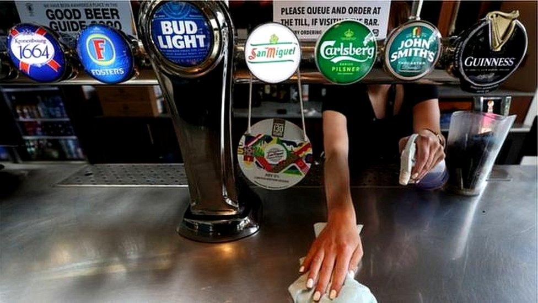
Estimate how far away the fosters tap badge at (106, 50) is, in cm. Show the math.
Edge pixels: (106, 25), (106, 84)
Physical size ≈ 10.4 cm
Size in the image = 84 - 25 = 59 px
Focal length ≈ 280 px
Distance = focal length × physical size / size in the image = 280 × 10.4 / 59 = 49.4 cm
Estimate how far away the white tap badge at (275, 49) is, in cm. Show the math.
Edge pixels: (272, 22), (272, 83)
Physical size ≈ 10.2 cm
Size in the image = 83 - 22 = 61 px
Distance = focal length × physical size / size in the image = 280 × 10.2 / 61 = 46.8 cm
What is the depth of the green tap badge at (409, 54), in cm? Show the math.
Edge pixels: (413, 20), (413, 81)
Physical size ≈ 10.0 cm
Size in the image = 81 - 20 = 61 px
Distance = focal length × physical size / size in the image = 280 × 10.0 / 61 = 45.9 cm
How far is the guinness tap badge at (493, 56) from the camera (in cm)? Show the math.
Edge pixels: (490, 11), (490, 91)
Physical size ≈ 13.1 cm
Size in the image = 91 - 11 = 80 px
Distance = focal length × physical size / size in the image = 280 × 13.1 / 80 = 45.9 cm
